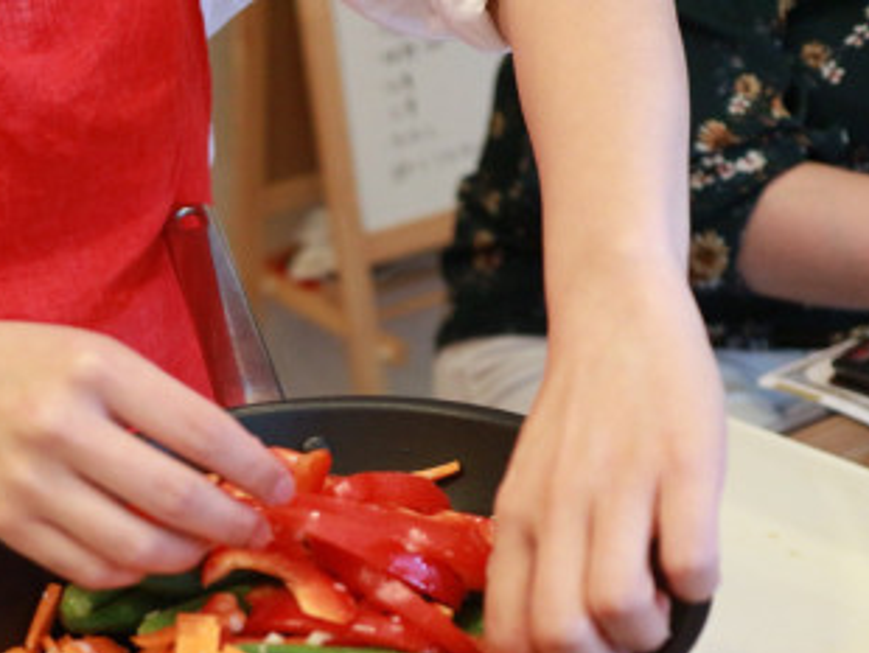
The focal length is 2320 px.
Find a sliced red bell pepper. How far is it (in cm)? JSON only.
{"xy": [388, 533], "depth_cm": 79.5}
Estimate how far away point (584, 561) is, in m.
0.729
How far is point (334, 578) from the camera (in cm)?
80.4
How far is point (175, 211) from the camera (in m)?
1.147
